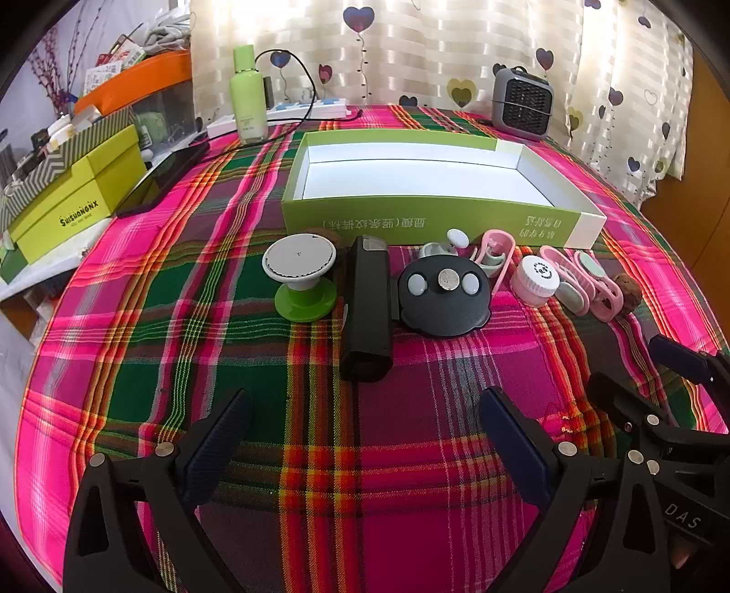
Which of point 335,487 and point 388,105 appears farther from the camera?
point 388,105

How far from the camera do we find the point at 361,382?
0.117 meters

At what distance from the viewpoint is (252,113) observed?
0.962ft

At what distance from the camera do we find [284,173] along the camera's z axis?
0.797ft

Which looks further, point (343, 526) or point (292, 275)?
point (292, 275)

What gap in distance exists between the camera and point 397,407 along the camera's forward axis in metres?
0.111

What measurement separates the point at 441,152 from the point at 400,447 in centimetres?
27.9

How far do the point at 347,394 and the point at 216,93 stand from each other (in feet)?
2.193

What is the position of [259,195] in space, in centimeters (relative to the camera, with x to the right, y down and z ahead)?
(-9.1, -10.0, 21.8)

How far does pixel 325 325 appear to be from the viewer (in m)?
0.136

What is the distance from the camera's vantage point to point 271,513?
0.268ft

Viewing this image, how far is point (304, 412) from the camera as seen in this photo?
0.360 feet

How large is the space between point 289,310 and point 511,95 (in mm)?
508

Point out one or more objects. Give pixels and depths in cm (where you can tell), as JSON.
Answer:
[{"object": "power strip", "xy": [302, 108], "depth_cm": 37.1}, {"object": "grey fan heater", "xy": [523, 103], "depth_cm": 33.2}, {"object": "black rectangular block", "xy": [367, 310], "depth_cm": 11.1}, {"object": "white-lidded pink jar", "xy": [536, 281], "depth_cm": 13.1}, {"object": "brown walnut", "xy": [626, 285]}, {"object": "yellow-green box", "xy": [78, 201]}]

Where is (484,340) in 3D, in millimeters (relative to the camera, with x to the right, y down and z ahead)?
(59, 15, 130)

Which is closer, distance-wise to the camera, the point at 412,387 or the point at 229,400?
the point at 229,400

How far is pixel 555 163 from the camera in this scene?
0.319 m

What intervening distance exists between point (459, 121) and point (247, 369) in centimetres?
52.8
